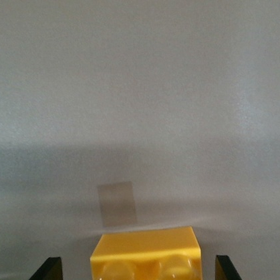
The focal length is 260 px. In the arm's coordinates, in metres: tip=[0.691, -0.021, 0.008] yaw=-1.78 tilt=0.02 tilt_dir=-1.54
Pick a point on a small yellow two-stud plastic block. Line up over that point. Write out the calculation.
Small yellow two-stud plastic block: at (148, 276)
Going straight down, the gripper lands at: (140, 261)
Error right in the image ≈ 0.006 m
Error up in the image ≈ 0.001 m
Image right, in the arm's axes = (cos(yaw), sin(yaw)) = (cos(-1.78), sin(-1.78)) = (-0.208, -0.978)
Image up, in the arm's axes = (-sin(yaw), cos(yaw)) = (0.978, -0.208)
Move = error right · image right + error up · image up = 0.006 · (-0.208, -0.978) + 0.001 · (0.978, -0.208) = (0.000, -0.006) m
Goal = tip + move = (0.691, -0.021) + (0.000, -0.006) = (0.691, -0.027) m
Distance to move = √(0.000² + (-0.006)²) = 0.006 m
Lined up before the move (within 0.02 m)? 0.006 < 0.02, so yes
